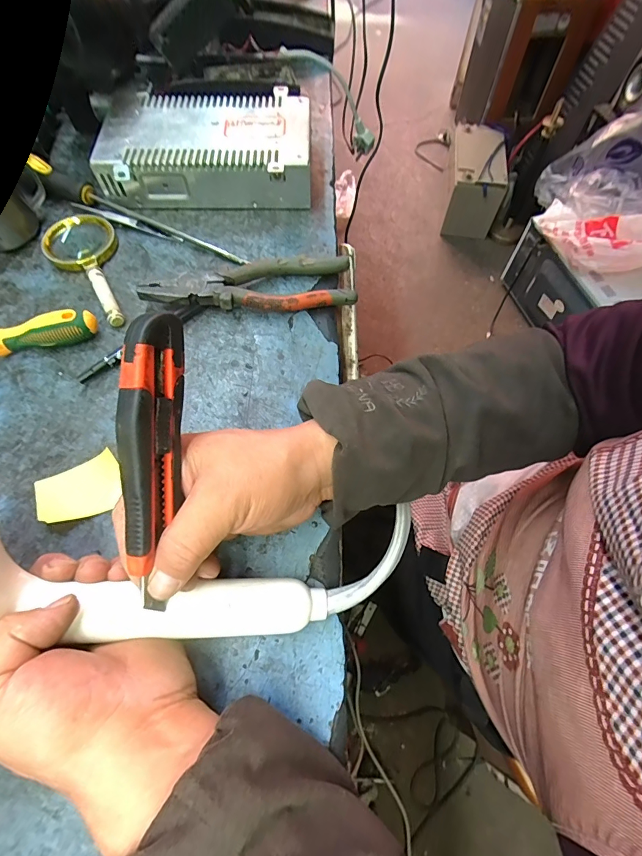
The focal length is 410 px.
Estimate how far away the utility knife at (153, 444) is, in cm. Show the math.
Opposite edges: (151, 312), (146, 607)
Real span across the line of sight: about 16.1 cm
Span in pixels = sqrt((151 - 146)^2 + (607 - 312)^2) = 295 px
Distance from the camera = focal length * real span / span in pixels = 410 * 16.1 / 295 = 22.4 cm
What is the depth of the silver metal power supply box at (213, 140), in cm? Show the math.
Opposite edges: (92, 149), (310, 148)
Real span across the line of sight: about 23.6 cm
Span in pixels = sqrt((310 - 92)^2 + (149 - 148)^2) = 218 px
Distance from the camera = focal length * real span / span in pixels = 410 * 23.6 / 218 = 44.4 cm
